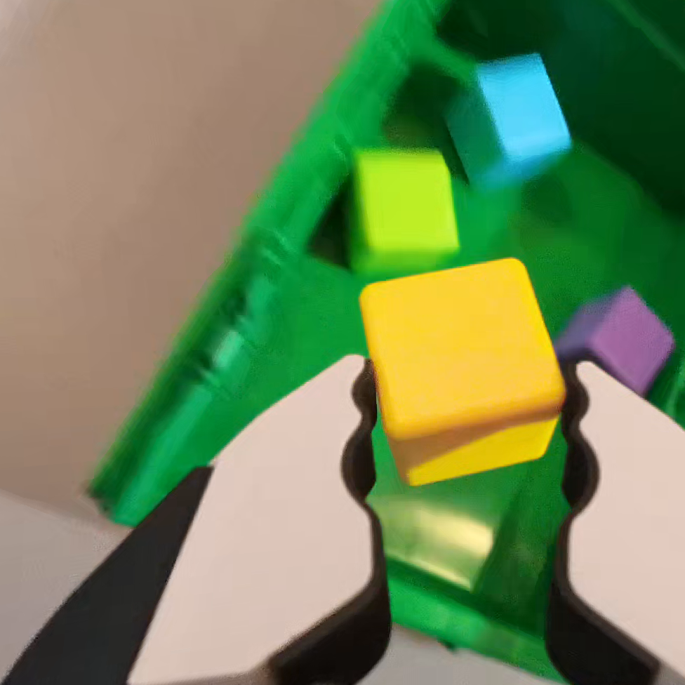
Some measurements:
Q1. Compare the depth of pixel x=639, y=451 and the open green bin @ x=638, y=74; which is closer to the camera?
A1. Pixel x=639, y=451 is closest.

Q2. what depth is the lime-green cube @ x=401, y=208 at
A rough figure will do.
A2. Somewhere near 25 centimeters.

Q3. How far off is the purple cube @ x=623, y=340 from the open green bin @ x=638, y=74? A rough figure will do.
A3. Roughly 13 centimeters.

Q4. For this image, is the camera closer to the blue cube @ x=517, y=117 or not, when compared with the yellow cube @ x=459, y=354? (yes/no)
A4. No.

